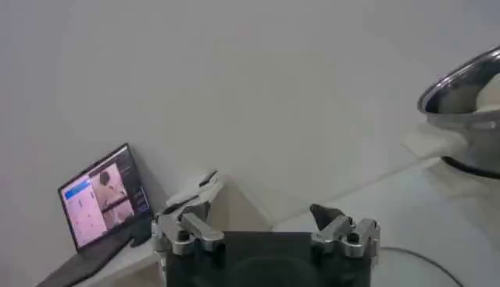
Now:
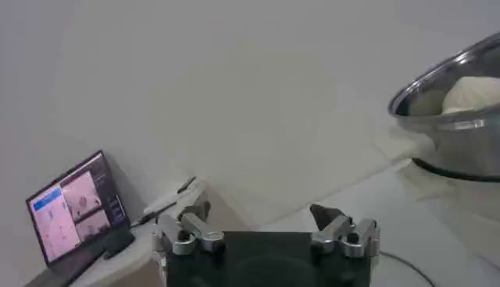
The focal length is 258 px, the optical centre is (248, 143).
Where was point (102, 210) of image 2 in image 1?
[128, 201]
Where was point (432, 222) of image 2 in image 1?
[460, 222]
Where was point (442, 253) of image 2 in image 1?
[471, 254]
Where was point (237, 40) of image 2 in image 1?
[260, 35]
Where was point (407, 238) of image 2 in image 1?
[433, 237]
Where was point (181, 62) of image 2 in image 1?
[205, 57]
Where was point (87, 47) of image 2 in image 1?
[114, 44]
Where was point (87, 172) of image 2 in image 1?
[114, 164]
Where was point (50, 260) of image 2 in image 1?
[80, 245]
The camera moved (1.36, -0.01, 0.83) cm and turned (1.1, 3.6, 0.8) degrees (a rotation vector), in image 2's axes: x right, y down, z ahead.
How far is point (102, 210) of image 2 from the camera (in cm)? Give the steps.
Match in image 1: (128, 201)
Lens distortion: small
With the camera's turn undone = (128, 201) rotated by (-1.1, -3.6, -0.8) degrees = (108, 210)
Shift in x = 108 - 102 = 6 px, too small to triangulate
Depth ≈ 78.4 cm
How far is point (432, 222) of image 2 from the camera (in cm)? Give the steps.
Match in image 1: (460, 222)
Lens distortion: small
With the camera's turn undone = (460, 222) rotated by (-1.1, -3.6, -0.8) degrees = (436, 221)
Shift in x = 436 - 432 = 4 px, too small to triangulate
Depth ≈ 43.0 cm
